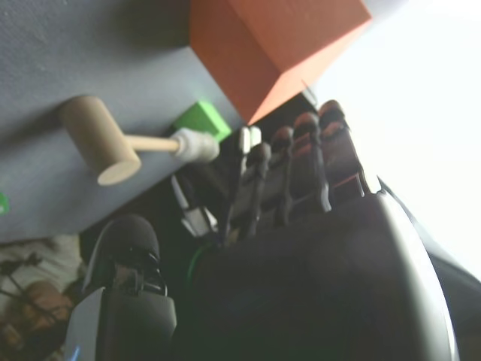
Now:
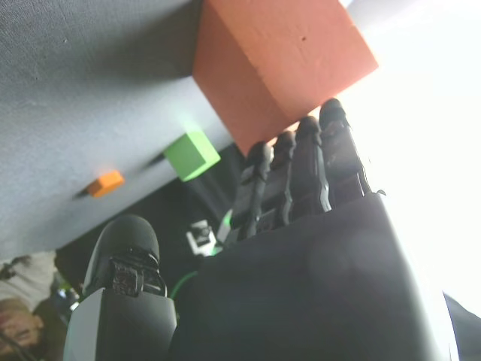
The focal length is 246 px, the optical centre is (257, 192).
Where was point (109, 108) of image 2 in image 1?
[113, 78]
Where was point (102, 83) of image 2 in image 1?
[104, 50]
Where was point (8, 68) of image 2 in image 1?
[16, 29]
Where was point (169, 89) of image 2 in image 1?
[170, 59]
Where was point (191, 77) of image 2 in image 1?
[189, 48]
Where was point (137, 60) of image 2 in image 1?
[136, 26]
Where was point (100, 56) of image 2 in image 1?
[99, 20]
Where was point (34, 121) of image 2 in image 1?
[44, 88]
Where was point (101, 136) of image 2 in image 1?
[109, 109]
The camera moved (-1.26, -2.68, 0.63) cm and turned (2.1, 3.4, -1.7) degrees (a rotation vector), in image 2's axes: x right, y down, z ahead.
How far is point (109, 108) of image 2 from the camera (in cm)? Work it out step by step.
In image 1: (113, 78)
Lens distortion: small
Corrected for the turn = (113, 78) rotated by (-2.1, -3.4, 1.7) degrees = (99, 80)
Disparity in y = 80 - 108 = -28 px
Pixels from centre = 80 - 192 = -112 px
Depth = (focal length * move down - pixels from centre * move ahead) / disparity = (246 * (-2.68) - (-112) * 0.63) / (-28) = (-659.28 - (-70.56)) / (-28) = -588.72 / (-28) = 21.0 cm
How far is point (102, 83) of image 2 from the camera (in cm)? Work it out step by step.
In image 1: (104, 50)
Lens distortion: small
Corrected for the turn = (104, 50) rotated by (-2.1, -3.4, 1.7) degrees = (91, 52)
Disparity in y = 52 - 83 = -31 px
Pixels from centre = 52 - 192 = -140 px
Depth = (focal length * move down - pixels from centre * move ahead) / disparity = (246 * (-2.68) - (-140) * 0.63) / (-31) = (-659.28 - (-88.2)) / (-31) = -571.08 / (-31) = 18.4 cm
